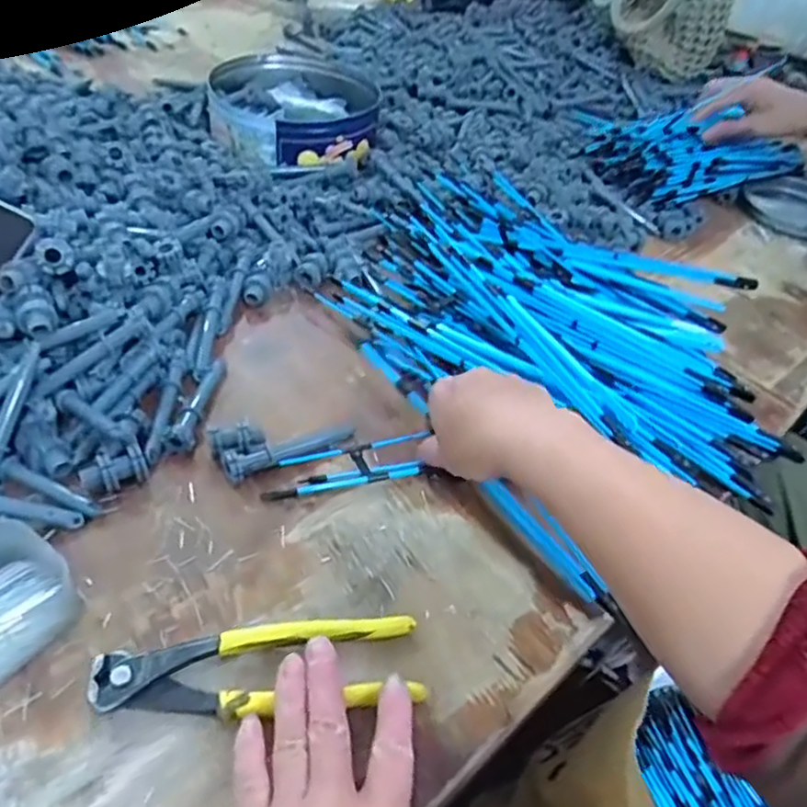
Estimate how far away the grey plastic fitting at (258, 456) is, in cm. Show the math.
Edge pixels: (212, 457), (354, 432)
True size across the view ≈ 9.7 cm
Size in pixels = √((354 - 212)² + (457 - 432)²) = 144 px
Focal length ≈ 670 px
Distance from the camera = focal length × true size / size in pixels = 670 × 9.7 / 144 = 45.1 cm
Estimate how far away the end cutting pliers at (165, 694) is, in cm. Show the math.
Edge pixels: (92, 662), (410, 632)
True size across the view ≈ 16.4 cm
Size in pixels = √((410 - 92)² + (662 - 632)²) = 319 px
Distance from the camera = focal length × true size / size in pixels = 670 × 16.4 / 319 = 34.4 cm
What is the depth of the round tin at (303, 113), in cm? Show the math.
Edge pixels: (208, 111), (379, 111)
True size across the view ≈ 19.5 cm
Size in pixels = 379 - 208 = 171 px
Distance from the camera = focal length × true size / size in pixels = 670 × 19.5 / 171 = 76.4 cm
